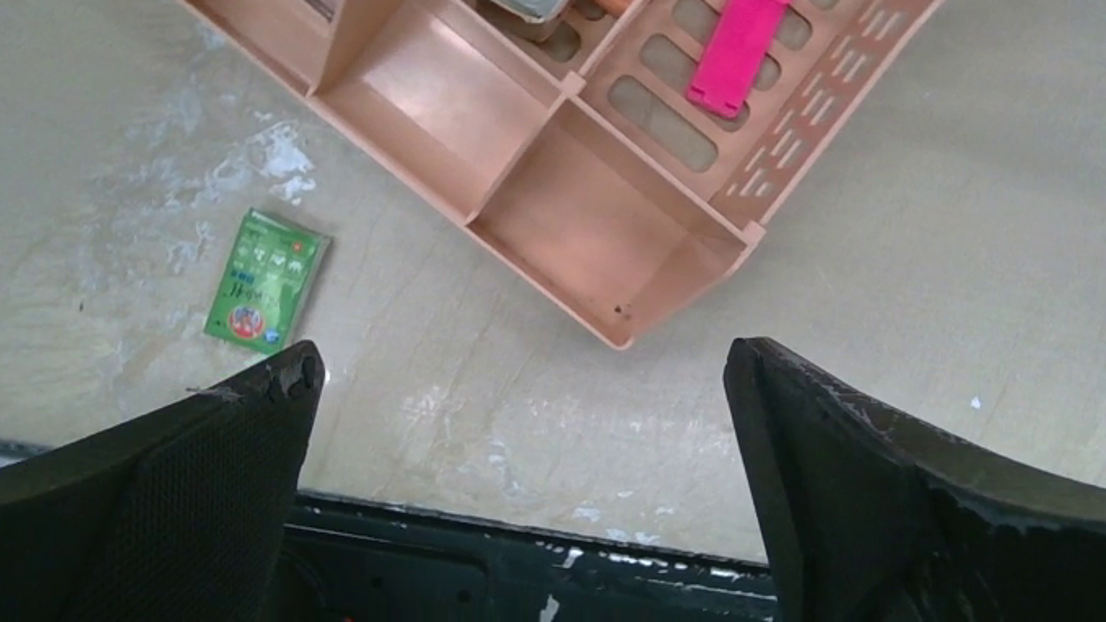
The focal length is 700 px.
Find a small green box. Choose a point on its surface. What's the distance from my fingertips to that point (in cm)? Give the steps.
Where the fingertips would meet: pixel (537, 356), depth ~ 14.8 cm
Small green box: pixel (276, 250), depth ~ 29.8 cm
Forward = object depth - fingertip depth = 29.8 - 14.8 = 15.0 cm
Right of the fingertips ~ -11.9 cm
Down from the fingertips ~ -1.9 cm
Distance = sqrt(forward**2 + right**2 + down**2) = sqrt(15.0**2 + (-11.9)**2 + (-1.9)**2) = 19.2 cm
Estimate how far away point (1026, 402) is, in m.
0.345
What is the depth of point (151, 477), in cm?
8.8
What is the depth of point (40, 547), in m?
0.070
